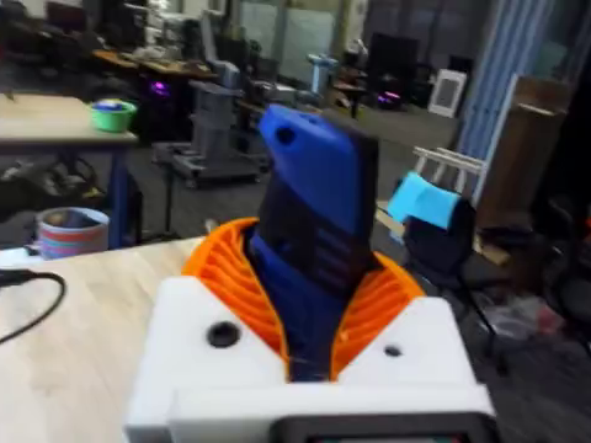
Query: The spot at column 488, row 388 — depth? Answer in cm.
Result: around 221.8 cm
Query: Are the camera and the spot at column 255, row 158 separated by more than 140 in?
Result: yes
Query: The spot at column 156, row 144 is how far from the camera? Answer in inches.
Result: around 184.1 in
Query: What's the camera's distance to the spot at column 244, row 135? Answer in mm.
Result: around 5095 mm
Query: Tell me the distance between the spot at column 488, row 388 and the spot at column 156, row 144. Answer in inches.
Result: around 149.2 in
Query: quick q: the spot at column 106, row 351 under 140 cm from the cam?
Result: yes
